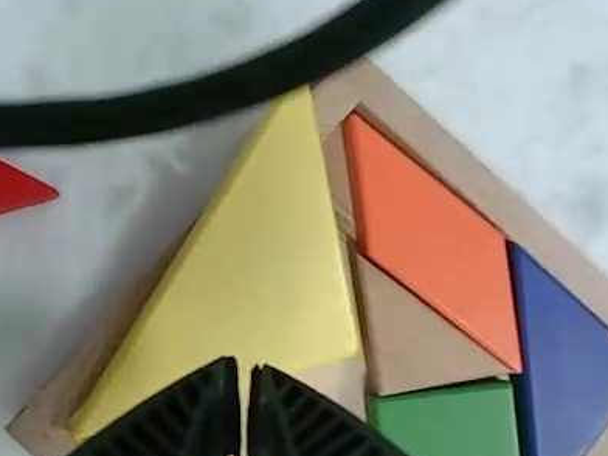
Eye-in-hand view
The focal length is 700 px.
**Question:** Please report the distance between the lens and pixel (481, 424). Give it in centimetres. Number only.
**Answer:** 17.8

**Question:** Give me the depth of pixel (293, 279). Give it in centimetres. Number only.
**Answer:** 16.6

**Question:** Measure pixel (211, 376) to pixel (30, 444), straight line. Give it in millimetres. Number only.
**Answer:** 60

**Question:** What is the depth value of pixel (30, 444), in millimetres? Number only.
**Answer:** 155

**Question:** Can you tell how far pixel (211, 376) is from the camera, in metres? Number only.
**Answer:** 0.123

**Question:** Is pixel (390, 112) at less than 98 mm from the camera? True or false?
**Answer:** False.

